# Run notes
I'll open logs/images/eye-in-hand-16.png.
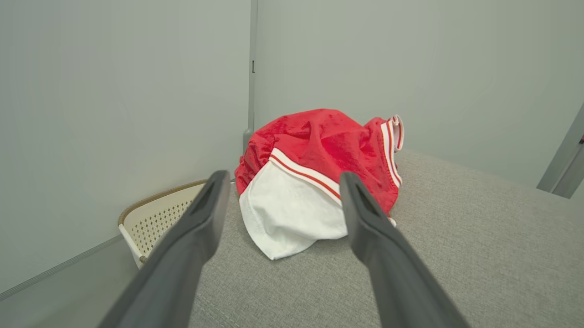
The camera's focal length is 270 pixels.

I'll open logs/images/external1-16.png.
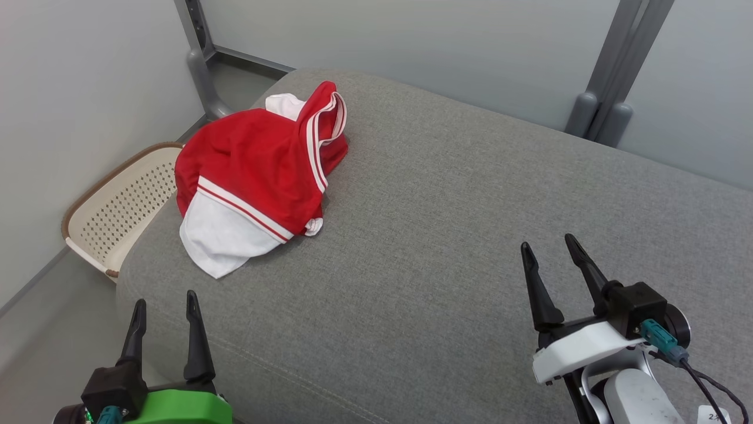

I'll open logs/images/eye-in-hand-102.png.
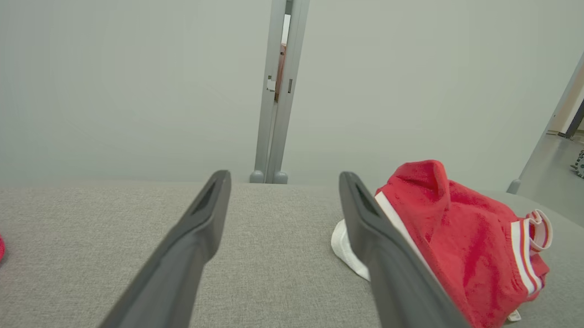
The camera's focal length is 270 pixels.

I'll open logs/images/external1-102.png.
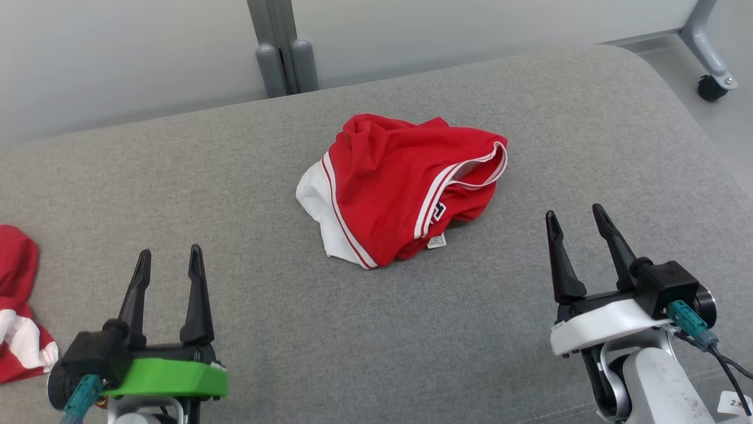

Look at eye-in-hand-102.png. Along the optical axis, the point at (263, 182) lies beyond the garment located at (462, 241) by 19.8 inches.
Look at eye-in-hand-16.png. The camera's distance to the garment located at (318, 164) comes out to 12.0 inches.
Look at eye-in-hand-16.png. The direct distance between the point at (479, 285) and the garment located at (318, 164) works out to 7.6 inches.
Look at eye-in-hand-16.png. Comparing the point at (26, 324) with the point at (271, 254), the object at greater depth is the point at (26, 324).
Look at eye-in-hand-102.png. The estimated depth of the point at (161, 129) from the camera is 25.4 inches.
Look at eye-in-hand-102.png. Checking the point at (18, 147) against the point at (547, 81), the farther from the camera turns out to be the point at (547, 81).
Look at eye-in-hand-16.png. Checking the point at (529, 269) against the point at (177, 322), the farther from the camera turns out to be the point at (529, 269).
